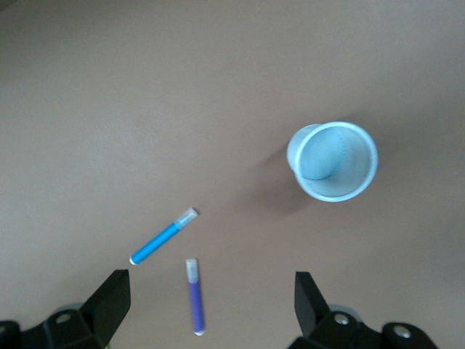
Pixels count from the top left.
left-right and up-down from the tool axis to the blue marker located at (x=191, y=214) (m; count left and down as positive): (0.052, 0.031)
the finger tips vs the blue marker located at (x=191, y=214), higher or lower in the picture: lower
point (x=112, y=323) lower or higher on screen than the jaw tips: lower
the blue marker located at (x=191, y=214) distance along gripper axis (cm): 26.6
